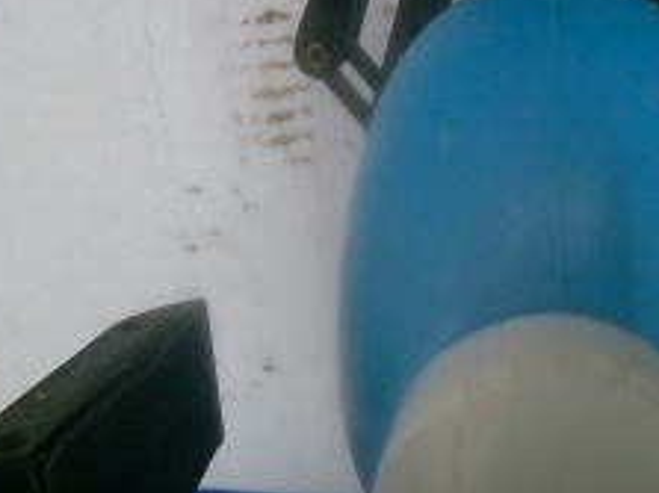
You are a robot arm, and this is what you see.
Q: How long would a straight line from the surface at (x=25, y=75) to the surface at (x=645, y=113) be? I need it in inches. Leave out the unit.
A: 13.8
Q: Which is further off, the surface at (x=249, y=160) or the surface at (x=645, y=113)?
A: surface at (x=249, y=160)
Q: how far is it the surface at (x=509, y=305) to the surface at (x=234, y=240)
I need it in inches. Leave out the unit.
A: 11.5
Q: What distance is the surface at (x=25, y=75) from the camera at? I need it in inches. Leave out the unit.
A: 14.0
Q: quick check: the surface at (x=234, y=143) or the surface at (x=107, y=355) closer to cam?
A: surface at (x=107, y=355)
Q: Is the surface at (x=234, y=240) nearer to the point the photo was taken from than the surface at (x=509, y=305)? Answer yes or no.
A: no
